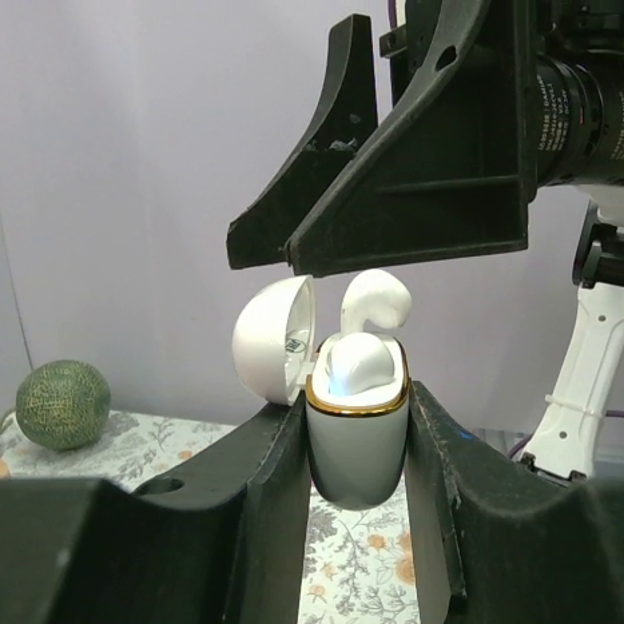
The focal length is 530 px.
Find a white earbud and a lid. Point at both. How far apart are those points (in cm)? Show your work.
White earbud: at (352, 361), depth ≈ 11.0 cm
Lid: at (271, 350), depth ≈ 11.1 cm
Offset in the image plane ≈ 1.7 cm
Depth offset = 11.1 - 11.0 = 0.1 cm
Distance = √(offset in the image plane² + depth offset²) = √(1.7² + 0.1²) = 1.7 cm
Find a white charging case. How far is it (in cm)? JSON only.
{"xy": [356, 445], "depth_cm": 10.8}
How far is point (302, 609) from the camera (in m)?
0.508
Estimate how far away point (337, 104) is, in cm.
22.0
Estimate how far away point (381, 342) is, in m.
0.119
